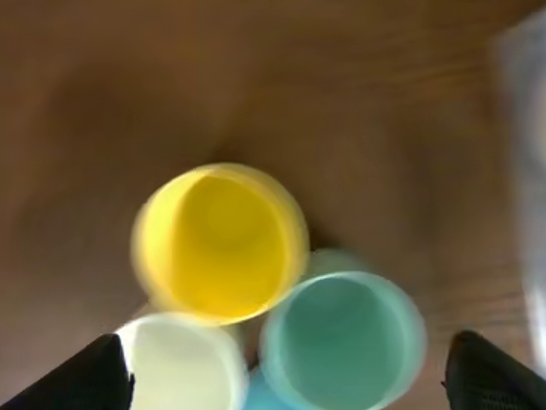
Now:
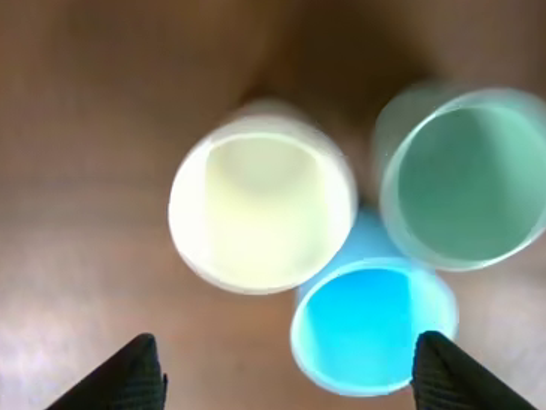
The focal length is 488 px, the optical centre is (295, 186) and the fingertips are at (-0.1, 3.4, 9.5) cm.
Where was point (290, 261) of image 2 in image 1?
out of view
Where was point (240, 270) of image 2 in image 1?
out of view
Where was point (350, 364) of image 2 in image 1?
out of view
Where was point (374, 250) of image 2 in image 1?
out of view
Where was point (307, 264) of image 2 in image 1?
out of view
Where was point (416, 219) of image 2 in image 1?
[304, 376]
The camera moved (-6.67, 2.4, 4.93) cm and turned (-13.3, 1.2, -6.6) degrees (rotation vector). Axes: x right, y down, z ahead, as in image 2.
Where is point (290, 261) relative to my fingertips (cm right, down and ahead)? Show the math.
Match in image 1: out of view, so can't triangulate
Estimated depth: about 22.7 cm
Right of the camera = (x - centre x) * depth / focal length = (290 - 295) * 22.7 / 488 = -0.2 cm
Down from the camera = (y - centre y) * depth / focal length = (261 - 186) * 22.7 / 488 = 3.5 cm
From the fingertips = (right, down, depth) - fingertips = (-0.2, 3.5, 22.7) - (-0.1, 3.4, 9.5) = (-0.1, 0.1, 13.2) cm
Between the fingers? no
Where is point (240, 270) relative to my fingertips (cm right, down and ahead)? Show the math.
Match in image 1: out of view, so can't triangulate
Estimated depth: about 22.6 cm
Right of the camera = (x - centre x) * depth / focal length = (240 - 295) * 22.6 / 488 = -2.5 cm
Down from the camera = (y - centre y) * depth / focal length = (270 - 186) * 22.6 / 488 = 3.9 cm
From the fingertips = (right, down, depth) - fingertips = (-2.5, 3.9, 22.6) - (-0.1, 3.4, 9.5) = (-2.4, 0.5, 13.1) cm
Between the fingers? no
